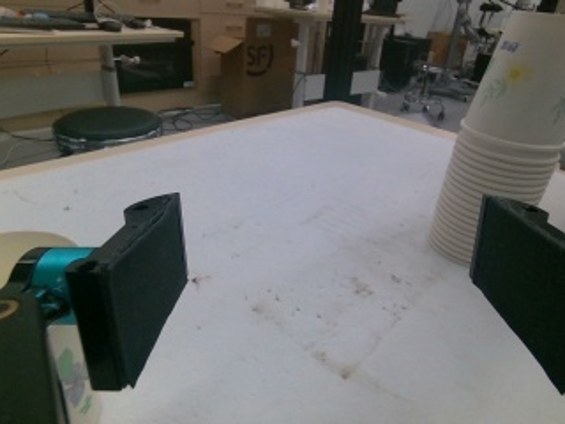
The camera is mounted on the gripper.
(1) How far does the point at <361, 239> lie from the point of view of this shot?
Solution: I'd estimate 33 cm.
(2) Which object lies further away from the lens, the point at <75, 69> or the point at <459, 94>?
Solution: The point at <459, 94> sits farther back.
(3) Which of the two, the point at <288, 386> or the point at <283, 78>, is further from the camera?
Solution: The point at <283, 78> is further.
